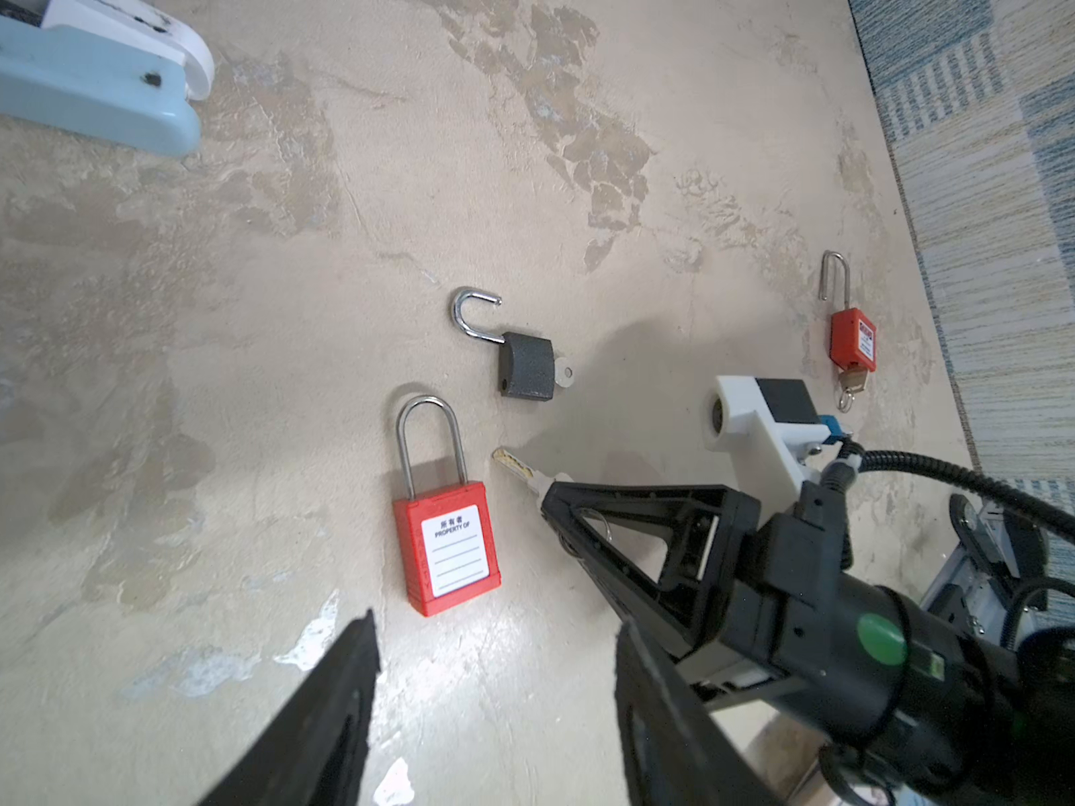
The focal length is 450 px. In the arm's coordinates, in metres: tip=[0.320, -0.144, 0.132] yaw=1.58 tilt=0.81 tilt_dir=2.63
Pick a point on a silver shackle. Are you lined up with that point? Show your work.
Silver shackle: pixel (430, 398)
Spot straight below the gripper: (364, 569)
Gap right in the picture ≈ 0.027 m
Gap up in the picture ≈ 0.072 m
Picture right, in the arm's axes = (cos(yaw), sin(yaw)) = (cos(1.58), sin(1.58)) = (-0.009, 1.000)
Picture up, in the arm's axes = (-sin(yaw), cos(yaw)) = (-1.000, -0.009)
Move = gap right * picture right + gap up * picture up = 0.027 * (-0.009, 1.000) + 0.072 * (-1.000, -0.009) = (-0.072, 0.026) m
New position = tip + move = (0.320, -0.144) + (-0.072, 0.026) = (0.248, -0.118) m
Distance to move = sqrt((-0.072)^2 + 0.026^2) = 0.077 m
Lined up (within 0.02 m)? 0.077 >= 0.02, so no
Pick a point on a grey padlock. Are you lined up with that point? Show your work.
Grey padlock: pixel (529, 373)
Spot straight below the gripper: (364, 569)
Gap right in the picture ≈ 0.076 m
Gap up in the picture ≈ 0.086 m
Picture right, in the arm's axes = (cos(yaw), sin(yaw)) = (cos(1.58), sin(1.58)) = (-0.009, 1.000)
Picture up, in the arm's axes = (-sin(yaw), cos(yaw)) = (-1.000, -0.009)
Move = gap right * picture right + gap up * picture up = 0.076 * (-0.009, 1.000) + 0.086 * (-1.000, -0.009) = (-0.087, 0.075) m
New position = tip + move = (0.320, -0.144) + (-0.087, 0.075) = (0.233, -0.069) m
Distance to move = sqrt((-0.087)^2 + 0.075^2) = 0.115 m
Lined up (within 0.02 m)? 0.115 >= 0.02, so no
